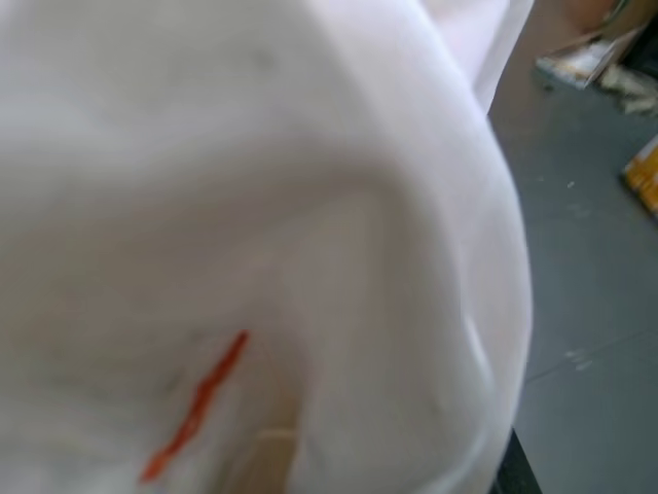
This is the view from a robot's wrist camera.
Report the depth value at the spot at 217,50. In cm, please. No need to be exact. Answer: ~10 centimetres.
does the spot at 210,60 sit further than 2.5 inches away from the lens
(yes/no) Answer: Yes.
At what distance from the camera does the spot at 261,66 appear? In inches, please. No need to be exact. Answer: ~4 inches.
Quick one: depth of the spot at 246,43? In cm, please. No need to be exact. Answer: ~10 centimetres.
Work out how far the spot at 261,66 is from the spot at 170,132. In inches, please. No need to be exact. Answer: ~1 inch.
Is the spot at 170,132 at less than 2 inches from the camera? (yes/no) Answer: No.
